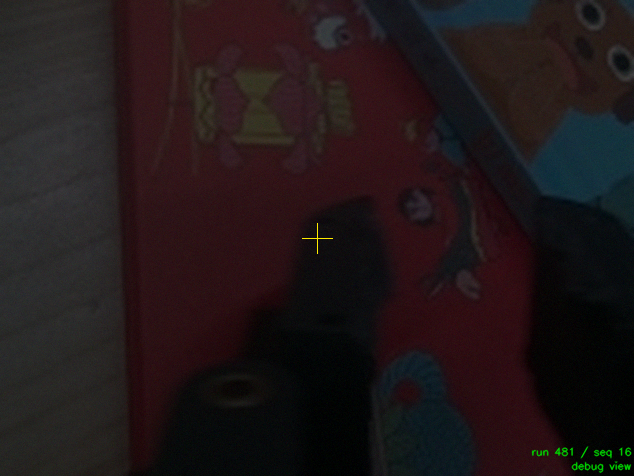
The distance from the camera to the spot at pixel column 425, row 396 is 11.9 cm.
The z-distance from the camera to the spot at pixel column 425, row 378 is 12.0 cm.
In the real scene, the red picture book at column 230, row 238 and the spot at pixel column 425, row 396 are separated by 3.7 cm, point to point.
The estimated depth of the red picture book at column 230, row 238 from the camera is 11.5 cm.
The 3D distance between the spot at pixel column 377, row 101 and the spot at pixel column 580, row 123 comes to 3.3 cm.
